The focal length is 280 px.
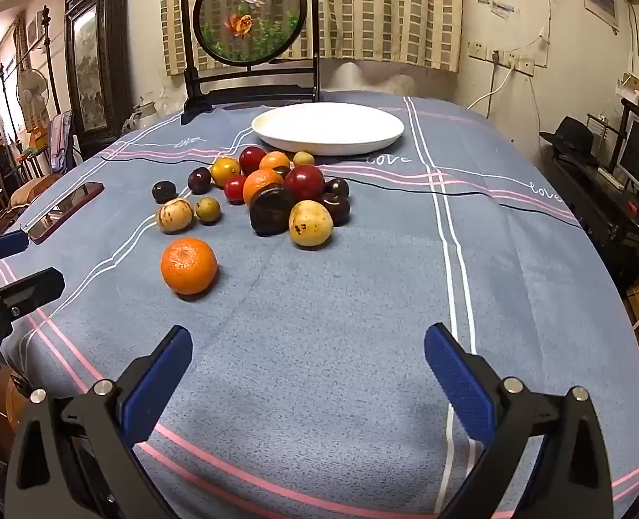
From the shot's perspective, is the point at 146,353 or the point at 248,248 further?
the point at 248,248

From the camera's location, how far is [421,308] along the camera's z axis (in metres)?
0.188

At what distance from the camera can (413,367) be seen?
6.10 inches

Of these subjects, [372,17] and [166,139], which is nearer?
[166,139]

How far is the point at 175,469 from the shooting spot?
0.327 ft

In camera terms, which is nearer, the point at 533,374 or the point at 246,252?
the point at 533,374

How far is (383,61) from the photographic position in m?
0.934

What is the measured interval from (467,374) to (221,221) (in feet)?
0.847

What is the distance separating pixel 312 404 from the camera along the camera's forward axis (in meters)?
0.140

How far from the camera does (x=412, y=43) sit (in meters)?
0.789

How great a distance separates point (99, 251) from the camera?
23.6 cm

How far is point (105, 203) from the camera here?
12.49 inches

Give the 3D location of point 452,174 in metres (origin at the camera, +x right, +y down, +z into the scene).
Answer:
(0.178, -0.111, 0.329)

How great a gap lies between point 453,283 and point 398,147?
0.280m

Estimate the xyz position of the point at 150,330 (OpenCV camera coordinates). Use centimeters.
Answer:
(-12.1, 5.3, 17.1)

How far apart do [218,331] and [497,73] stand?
140.9 centimetres

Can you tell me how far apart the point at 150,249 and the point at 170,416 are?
0.563ft

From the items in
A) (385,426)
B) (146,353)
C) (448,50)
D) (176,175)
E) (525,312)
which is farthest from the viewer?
(448,50)

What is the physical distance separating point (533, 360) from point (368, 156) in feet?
1.085

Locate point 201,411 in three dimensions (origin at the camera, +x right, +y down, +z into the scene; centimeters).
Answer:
(-6.5, 8.7, 13.1)

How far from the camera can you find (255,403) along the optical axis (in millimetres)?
139

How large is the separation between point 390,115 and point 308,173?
1.012 ft

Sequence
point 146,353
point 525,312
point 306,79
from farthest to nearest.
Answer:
point 306,79
point 525,312
point 146,353
